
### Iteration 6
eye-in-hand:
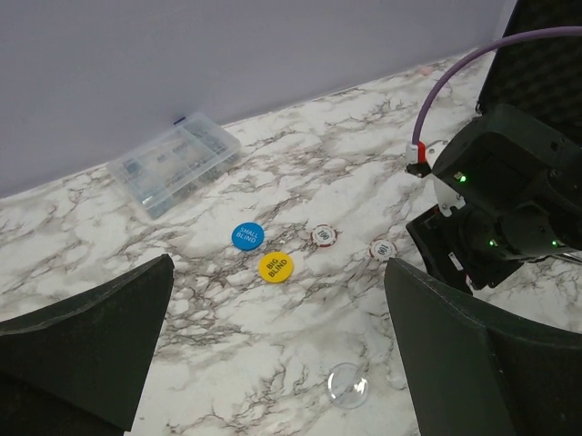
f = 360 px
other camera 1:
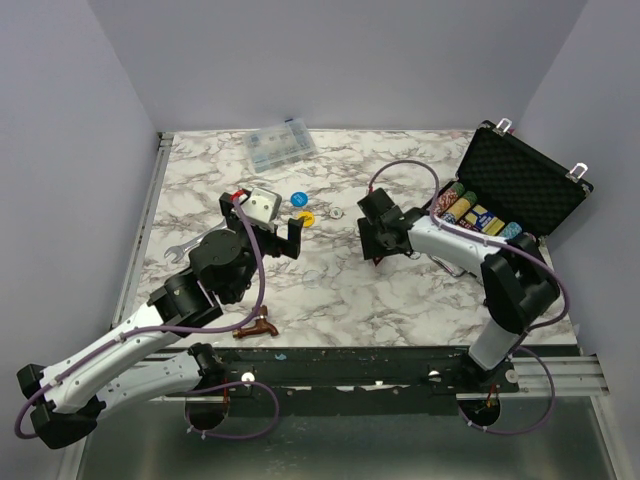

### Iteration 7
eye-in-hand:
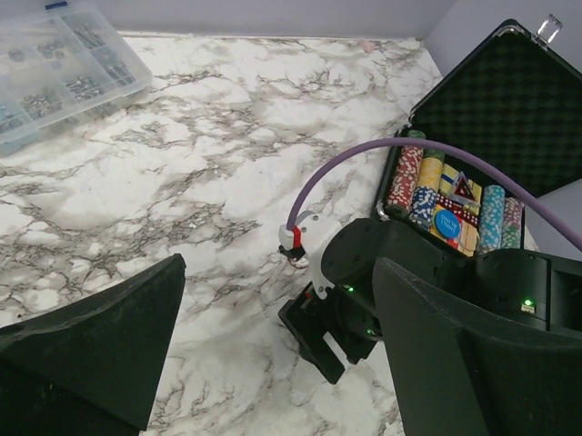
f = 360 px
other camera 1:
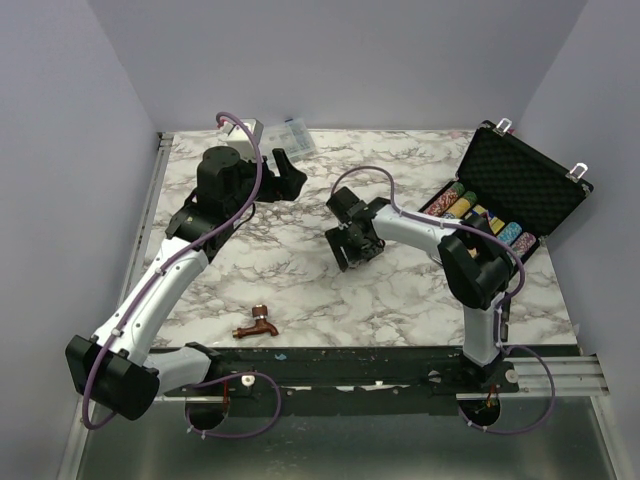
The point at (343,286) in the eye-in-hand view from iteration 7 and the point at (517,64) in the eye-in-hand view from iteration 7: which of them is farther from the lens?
the point at (517,64) in the eye-in-hand view from iteration 7

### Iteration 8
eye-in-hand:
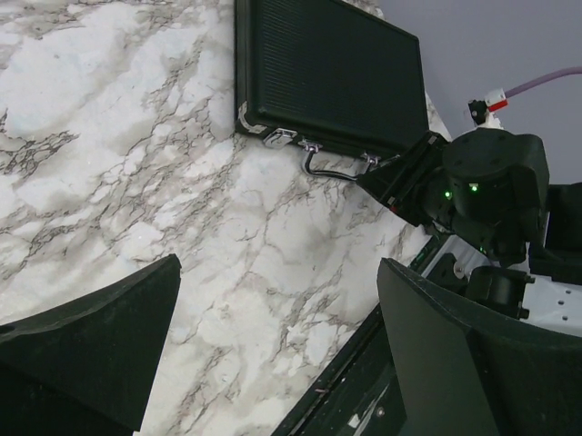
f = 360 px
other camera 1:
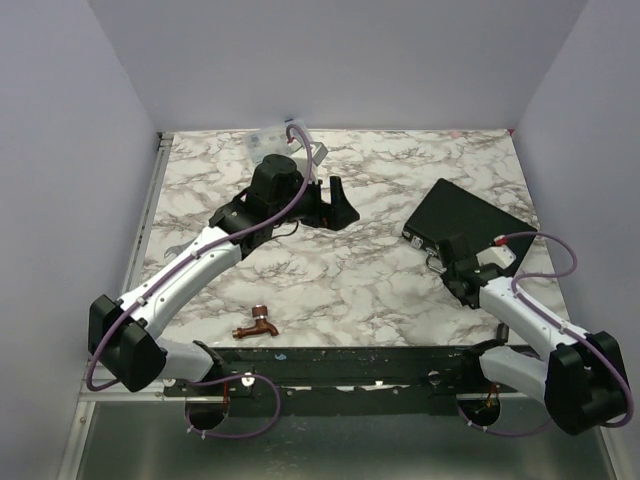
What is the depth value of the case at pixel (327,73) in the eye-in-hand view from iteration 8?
45.0 cm
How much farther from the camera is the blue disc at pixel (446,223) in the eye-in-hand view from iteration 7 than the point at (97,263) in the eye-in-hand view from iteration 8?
24.2 cm
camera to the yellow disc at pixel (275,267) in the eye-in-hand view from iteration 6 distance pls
51.4 cm
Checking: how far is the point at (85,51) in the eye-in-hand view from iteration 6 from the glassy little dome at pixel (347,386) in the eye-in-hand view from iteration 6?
59.8 cm
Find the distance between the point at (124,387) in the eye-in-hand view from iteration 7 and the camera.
9.9 cm
